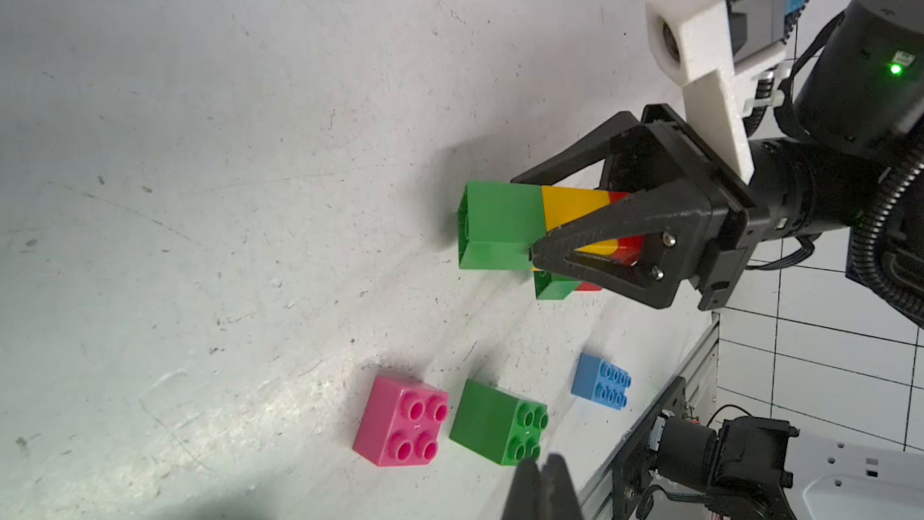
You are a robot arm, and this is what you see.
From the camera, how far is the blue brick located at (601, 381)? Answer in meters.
approximately 0.362m
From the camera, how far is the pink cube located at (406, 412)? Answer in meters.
approximately 0.195m
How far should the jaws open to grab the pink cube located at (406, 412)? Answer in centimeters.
approximately 3.6cm
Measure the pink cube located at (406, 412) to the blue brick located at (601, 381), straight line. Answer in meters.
approximately 0.207m
